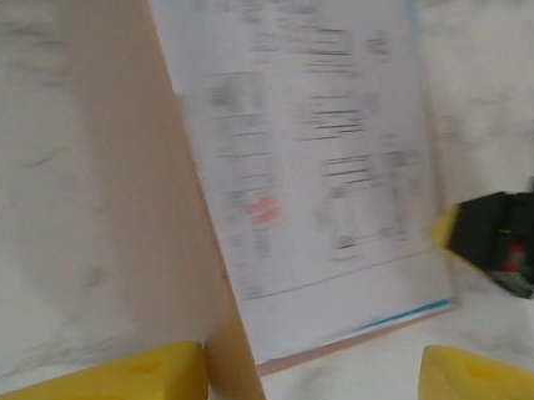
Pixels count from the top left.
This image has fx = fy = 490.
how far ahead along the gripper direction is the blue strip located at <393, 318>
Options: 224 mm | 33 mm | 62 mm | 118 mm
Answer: 224 mm
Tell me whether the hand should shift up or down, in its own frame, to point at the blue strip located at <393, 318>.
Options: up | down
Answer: down
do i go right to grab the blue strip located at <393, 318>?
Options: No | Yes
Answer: Yes
